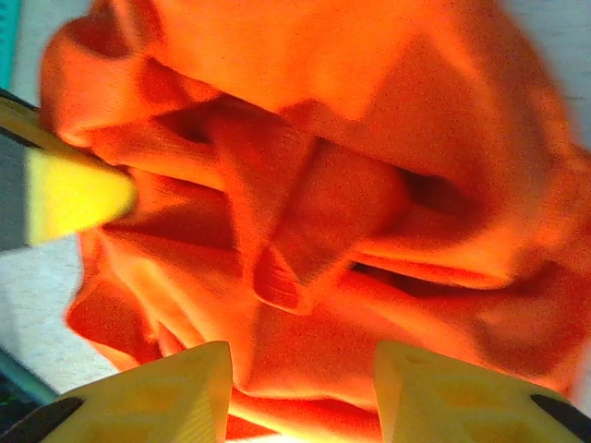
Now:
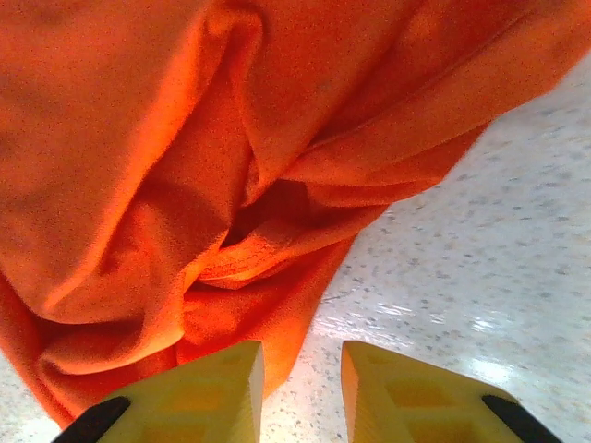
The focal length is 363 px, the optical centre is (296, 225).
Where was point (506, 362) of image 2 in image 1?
out of view
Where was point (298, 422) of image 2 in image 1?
out of view
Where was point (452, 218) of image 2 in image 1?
out of view
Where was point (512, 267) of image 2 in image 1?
out of view
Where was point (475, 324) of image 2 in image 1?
out of view
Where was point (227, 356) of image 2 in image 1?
on the gripper
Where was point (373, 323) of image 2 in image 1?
out of view
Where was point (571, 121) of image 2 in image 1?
out of view
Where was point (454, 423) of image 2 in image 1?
on the gripper
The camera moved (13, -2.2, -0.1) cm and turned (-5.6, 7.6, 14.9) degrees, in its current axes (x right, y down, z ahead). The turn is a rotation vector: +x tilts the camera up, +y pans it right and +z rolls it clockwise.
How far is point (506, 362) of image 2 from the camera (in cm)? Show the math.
Match in image 1: out of view, so can't triangulate
Depth by eye ~ 17.9 cm
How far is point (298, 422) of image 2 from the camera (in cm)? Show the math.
Match in image 1: out of view, so can't triangulate
Depth by eye ~ 22.1 cm
